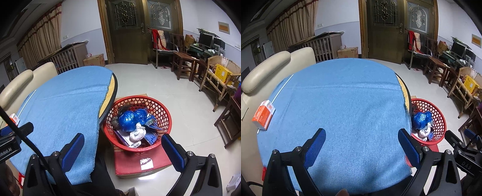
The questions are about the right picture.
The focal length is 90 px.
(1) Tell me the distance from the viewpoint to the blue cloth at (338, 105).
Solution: 31.8 cm.
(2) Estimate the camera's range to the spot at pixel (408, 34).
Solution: 178.2 cm.
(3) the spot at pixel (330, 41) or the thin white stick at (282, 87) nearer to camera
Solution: The thin white stick at (282, 87).
